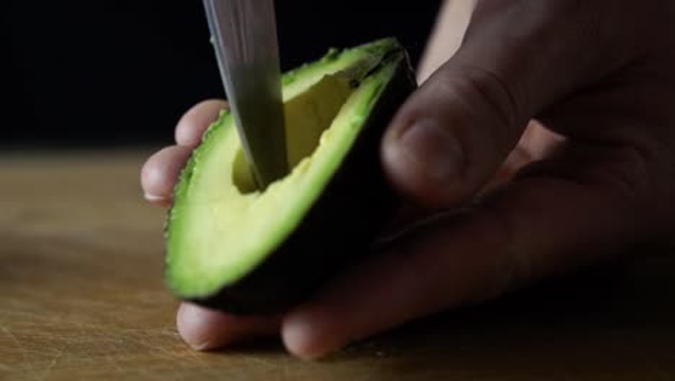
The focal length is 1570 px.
Prompt: i need the depth for the spot at pixel (570, 39)
(Unit: centimetres) Round it.
Response: 52 cm from the camera.

Prompt: depth of the avocado half at (300, 204)
(Unit: centimetres) Round it.
Response: The depth is 43 cm.

Prompt: What is the direct line distance between the spot at pixel (557, 7) and the avocado half at (300, 204) in centimetres? Round it.
Response: Straight line: 14 cm.

Prompt: the depth at the spot at pixel (482, 32) in centimetres? Round it.
Response: Its depth is about 51 cm.

Prompt: What depth does the camera see the spot at pixel (537, 254) at in centimetres? Round it.
Response: 51 cm from the camera.

